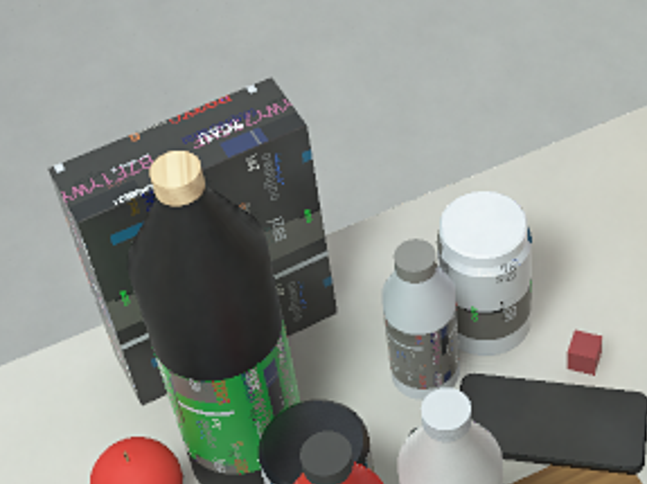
Q: The bottle seen at (213,325) and pixel (210,471): how much farther off is the second one?
[A] 6.2 cm [B] 21.0 cm [C] 9.3 cm [D] 14.0 cm
A: [D] 14.0 cm
Q: Estimate how far from the lens pixel (418,269) is.
[A] 101.0 cm [B] 738.7 cm [C] 196.0 cm [D] 380.5 cm
A: [A] 101.0 cm
Q: Can you estimate how far the bottle seen at (213,325) is from pixel (352,205)?
[A] 271.9 cm [B] 34.9 cm [C] 137.1 cm [D] 69.1 cm
A: [C] 137.1 cm
Q: What's the depth of pixel (305,214) in this frame?
[A] 107.1 cm [B] 25.9 cm [C] 66.7 cm [D] 41.5 cm
A: [A] 107.1 cm
Q: Along the viewing direction, how far away is pixel (170,52)?
[A] 153.6 cm [B] 254.5 cm [C] 92.7 cm [D] 56.0 cm
A: [B] 254.5 cm
